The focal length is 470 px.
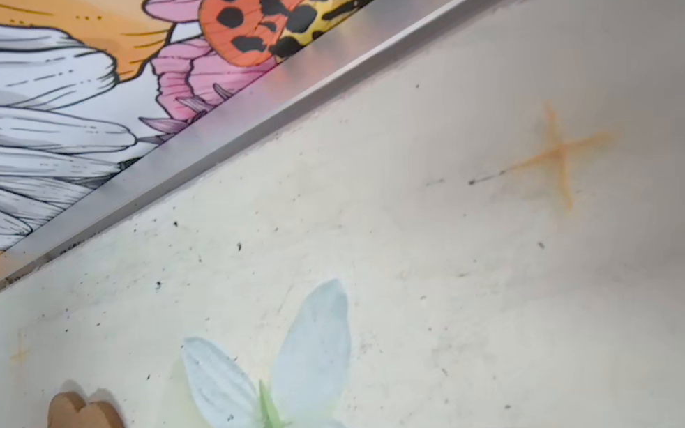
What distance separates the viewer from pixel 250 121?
0.804ft

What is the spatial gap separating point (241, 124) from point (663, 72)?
18.1cm

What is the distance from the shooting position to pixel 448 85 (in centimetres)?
17.1

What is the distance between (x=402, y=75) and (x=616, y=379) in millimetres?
120

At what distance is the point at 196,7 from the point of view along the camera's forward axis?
207 millimetres

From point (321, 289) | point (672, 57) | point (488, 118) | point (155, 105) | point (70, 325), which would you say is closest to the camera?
point (672, 57)

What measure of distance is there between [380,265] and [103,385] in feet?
0.66

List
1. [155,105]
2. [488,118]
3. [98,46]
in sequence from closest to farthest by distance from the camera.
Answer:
1. [488,118]
2. [98,46]
3. [155,105]

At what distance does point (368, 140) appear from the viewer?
18.7cm

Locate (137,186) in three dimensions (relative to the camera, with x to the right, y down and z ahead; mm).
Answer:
(-129, -14, 303)

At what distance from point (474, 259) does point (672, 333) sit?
0.189 ft

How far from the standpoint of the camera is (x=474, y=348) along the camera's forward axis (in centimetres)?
15.0

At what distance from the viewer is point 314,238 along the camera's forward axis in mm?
195

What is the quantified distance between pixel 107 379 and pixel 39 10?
0.601 feet

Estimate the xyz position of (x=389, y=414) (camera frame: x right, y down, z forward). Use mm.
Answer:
(17, 69, 163)

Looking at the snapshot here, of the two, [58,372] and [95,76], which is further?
[58,372]

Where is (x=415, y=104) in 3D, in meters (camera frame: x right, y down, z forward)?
(0.027, -0.036, 0.178)

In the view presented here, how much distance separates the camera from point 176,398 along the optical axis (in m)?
0.23

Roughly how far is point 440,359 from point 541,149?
0.07m

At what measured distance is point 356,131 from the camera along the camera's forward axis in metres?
0.19

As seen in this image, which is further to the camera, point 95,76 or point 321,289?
point 95,76

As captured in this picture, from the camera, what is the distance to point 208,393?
0.22 meters

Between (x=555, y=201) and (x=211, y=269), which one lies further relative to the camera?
(x=211, y=269)
